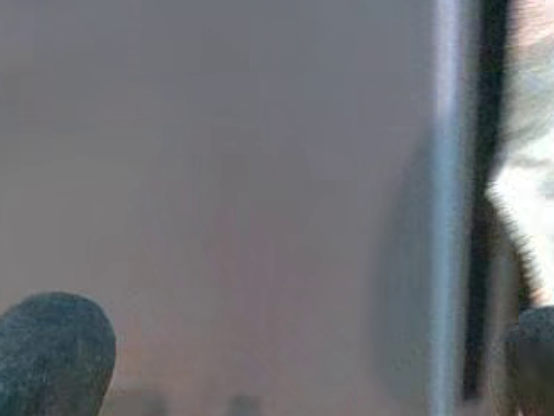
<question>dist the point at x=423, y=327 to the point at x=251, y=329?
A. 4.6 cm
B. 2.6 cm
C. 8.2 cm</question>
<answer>C. 8.2 cm</answer>
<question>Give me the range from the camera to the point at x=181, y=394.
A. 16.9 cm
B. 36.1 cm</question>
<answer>B. 36.1 cm</answer>
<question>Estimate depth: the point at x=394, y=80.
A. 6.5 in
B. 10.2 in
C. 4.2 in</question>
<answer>B. 10.2 in</answer>
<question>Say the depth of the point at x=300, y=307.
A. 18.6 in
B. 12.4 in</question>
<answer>B. 12.4 in</answer>
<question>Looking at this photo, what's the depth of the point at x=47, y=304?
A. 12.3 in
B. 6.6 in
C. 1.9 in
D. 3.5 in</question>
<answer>D. 3.5 in</answer>
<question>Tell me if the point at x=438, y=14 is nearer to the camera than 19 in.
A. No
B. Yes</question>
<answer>B. Yes</answer>
